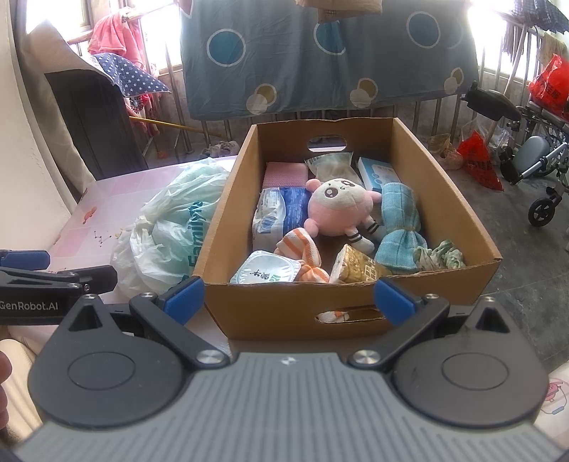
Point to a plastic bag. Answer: <166, 227>
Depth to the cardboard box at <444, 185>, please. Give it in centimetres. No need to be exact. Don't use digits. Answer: thirty centimetres
